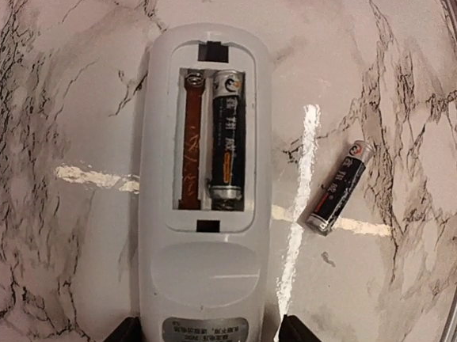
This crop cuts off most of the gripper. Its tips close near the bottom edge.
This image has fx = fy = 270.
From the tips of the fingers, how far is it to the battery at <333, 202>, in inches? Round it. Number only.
3
